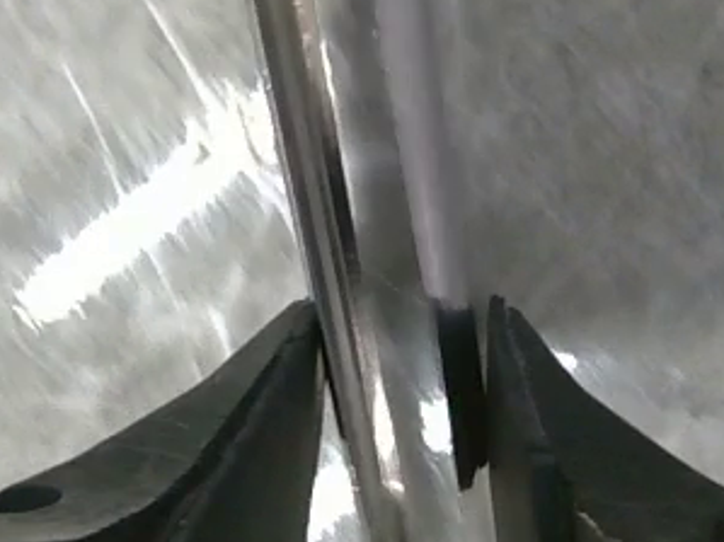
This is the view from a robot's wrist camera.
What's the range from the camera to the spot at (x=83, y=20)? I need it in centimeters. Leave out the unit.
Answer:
14.8
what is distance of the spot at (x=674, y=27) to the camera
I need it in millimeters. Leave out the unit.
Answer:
131
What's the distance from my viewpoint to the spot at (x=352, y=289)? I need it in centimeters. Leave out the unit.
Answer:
15.7
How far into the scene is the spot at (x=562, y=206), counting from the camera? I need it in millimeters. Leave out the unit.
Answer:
145
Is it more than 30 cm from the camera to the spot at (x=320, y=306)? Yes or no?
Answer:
no
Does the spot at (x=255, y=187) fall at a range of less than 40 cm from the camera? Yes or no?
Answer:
yes
